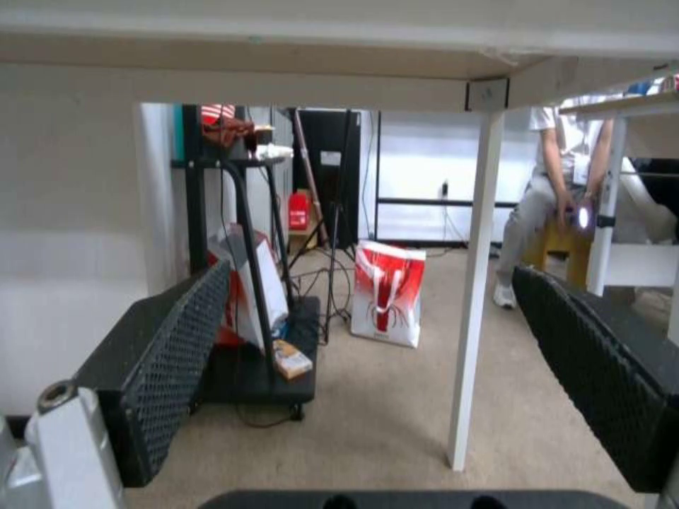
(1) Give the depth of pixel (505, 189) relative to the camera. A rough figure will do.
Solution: 3.00 metres.
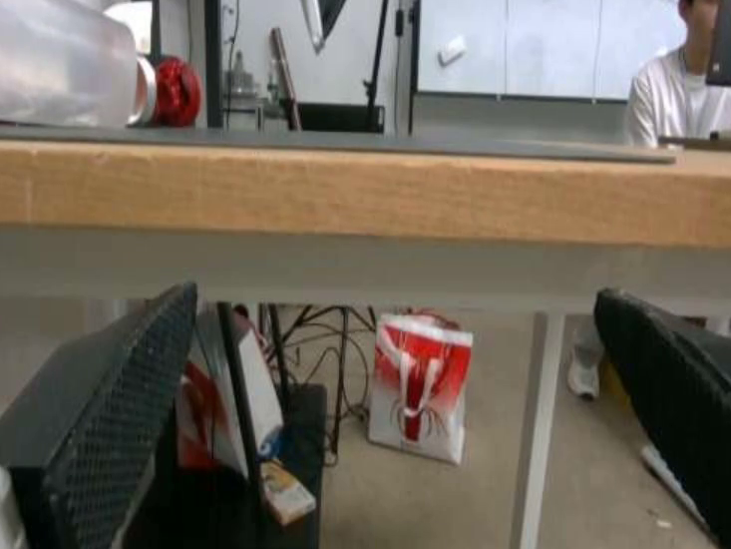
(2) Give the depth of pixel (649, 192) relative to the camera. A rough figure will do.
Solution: 0.17 metres.
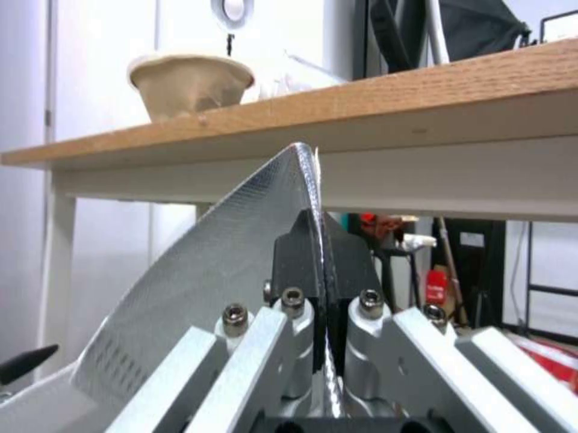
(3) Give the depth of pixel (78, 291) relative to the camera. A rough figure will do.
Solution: 1.14 metres.
